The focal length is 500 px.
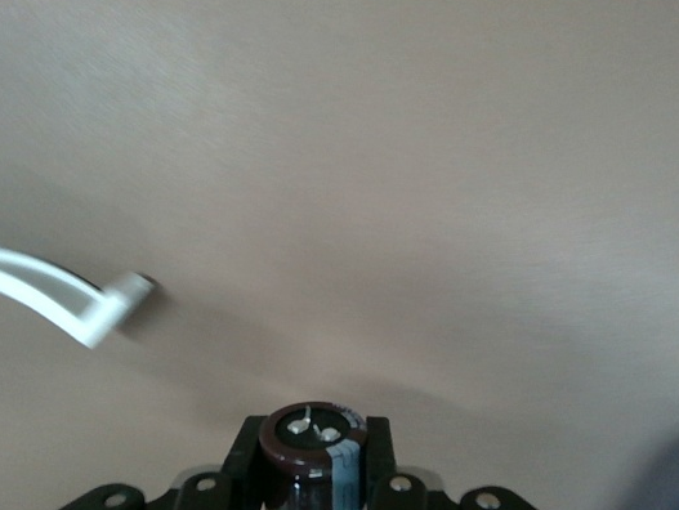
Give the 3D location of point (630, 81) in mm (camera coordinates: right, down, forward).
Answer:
(118, -70, 201)

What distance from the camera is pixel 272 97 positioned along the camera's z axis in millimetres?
197

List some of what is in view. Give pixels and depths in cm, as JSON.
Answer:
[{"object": "electrolytic capacitor", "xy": [312, 475], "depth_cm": 12.2}]

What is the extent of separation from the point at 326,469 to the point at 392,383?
0.094 meters

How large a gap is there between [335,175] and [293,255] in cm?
3.7

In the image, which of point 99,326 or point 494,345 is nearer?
point 99,326

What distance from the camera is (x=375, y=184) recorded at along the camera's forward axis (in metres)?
0.203

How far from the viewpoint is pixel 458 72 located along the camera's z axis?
199 millimetres

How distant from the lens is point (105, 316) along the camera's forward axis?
0.593 ft

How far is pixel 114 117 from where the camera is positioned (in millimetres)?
196

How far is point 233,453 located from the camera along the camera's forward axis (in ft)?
0.445

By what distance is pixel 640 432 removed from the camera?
22.1 centimetres

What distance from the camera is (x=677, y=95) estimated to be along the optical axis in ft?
0.665

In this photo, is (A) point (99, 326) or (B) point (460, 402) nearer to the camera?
(A) point (99, 326)

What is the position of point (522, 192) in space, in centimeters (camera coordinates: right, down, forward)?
(7.5, -2.6, 20.5)

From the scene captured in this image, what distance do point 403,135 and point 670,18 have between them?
11.6cm

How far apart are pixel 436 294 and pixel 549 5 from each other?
12.2 centimetres
